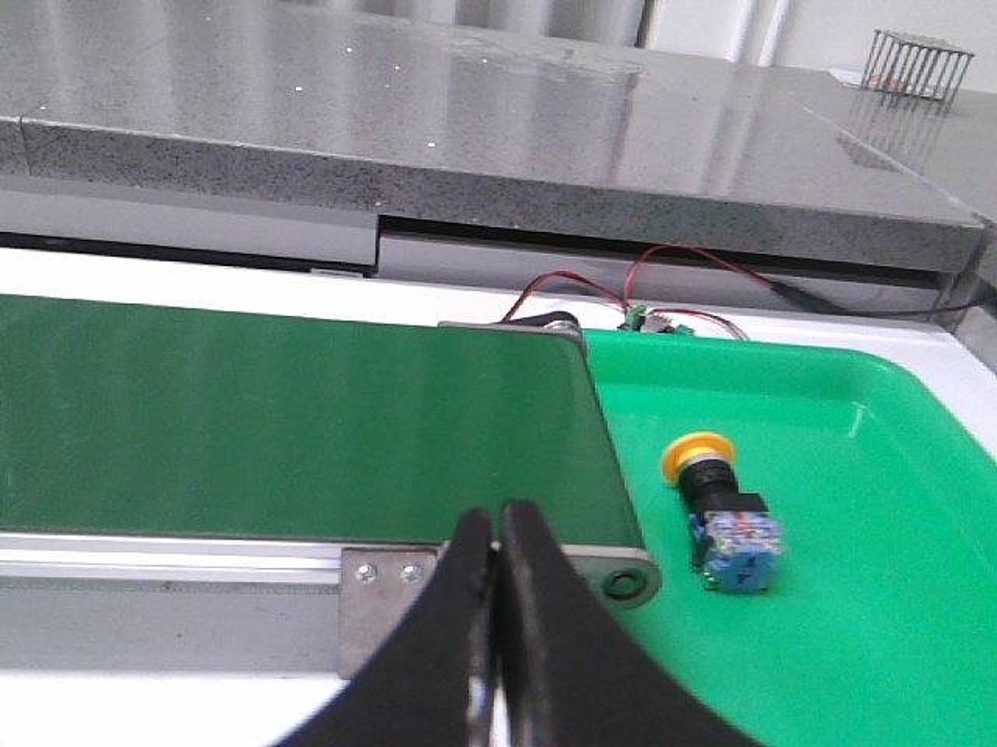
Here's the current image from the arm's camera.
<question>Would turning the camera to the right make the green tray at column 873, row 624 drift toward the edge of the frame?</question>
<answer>no</answer>
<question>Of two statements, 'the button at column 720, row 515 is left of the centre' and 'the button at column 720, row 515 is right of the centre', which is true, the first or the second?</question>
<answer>the second</answer>
